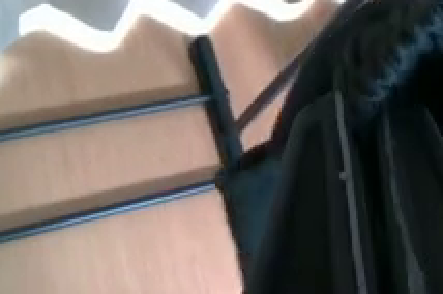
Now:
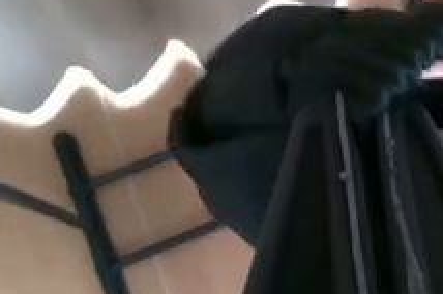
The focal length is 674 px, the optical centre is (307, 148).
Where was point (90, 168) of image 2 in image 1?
out of view
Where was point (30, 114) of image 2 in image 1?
out of view
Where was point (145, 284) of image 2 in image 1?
out of view
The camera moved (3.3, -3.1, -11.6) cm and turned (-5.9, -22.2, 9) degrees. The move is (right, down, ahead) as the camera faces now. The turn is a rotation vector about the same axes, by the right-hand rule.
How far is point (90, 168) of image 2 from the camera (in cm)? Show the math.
Match in image 1: out of view, so can't triangulate
Estimated depth ~ 140.2 cm
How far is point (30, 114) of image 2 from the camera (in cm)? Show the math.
Match in image 1: out of view, so can't triangulate
Estimated depth ~ 143.0 cm
